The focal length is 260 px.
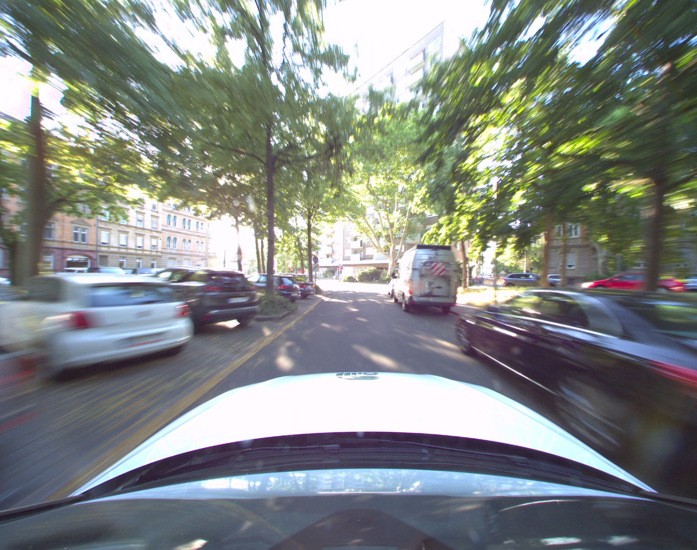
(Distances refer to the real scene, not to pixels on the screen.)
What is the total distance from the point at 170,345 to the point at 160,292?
1018 millimetres

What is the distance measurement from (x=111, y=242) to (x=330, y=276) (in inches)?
1556

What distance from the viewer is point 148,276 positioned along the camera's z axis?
188 inches

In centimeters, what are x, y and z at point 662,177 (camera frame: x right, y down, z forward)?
(725, -222, 612)

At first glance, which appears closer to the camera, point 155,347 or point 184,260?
point 155,347

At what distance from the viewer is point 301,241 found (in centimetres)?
3270

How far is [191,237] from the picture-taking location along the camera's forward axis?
5473 centimetres

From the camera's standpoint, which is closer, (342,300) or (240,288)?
(240,288)

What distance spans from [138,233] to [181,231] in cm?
952

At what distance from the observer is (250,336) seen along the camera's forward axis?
651 cm

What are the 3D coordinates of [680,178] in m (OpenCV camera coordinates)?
(7.71, -2.20, 6.15)

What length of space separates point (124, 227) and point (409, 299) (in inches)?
1964

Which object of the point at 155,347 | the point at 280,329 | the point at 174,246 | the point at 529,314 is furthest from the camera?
the point at 174,246

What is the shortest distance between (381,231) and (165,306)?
4006 centimetres

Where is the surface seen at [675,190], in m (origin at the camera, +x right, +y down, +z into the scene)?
(9.31, -2.37, 7.53)

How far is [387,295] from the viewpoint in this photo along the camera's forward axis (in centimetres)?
1944

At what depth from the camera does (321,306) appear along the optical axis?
41.0 feet

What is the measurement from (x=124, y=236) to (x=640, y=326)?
181ft

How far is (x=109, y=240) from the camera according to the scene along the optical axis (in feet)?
127

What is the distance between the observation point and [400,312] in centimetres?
1087

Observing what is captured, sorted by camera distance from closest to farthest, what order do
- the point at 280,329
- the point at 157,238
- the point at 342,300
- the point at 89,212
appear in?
the point at 280,329
the point at 342,300
the point at 89,212
the point at 157,238

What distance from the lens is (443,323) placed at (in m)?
8.63

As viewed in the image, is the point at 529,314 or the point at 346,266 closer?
the point at 529,314
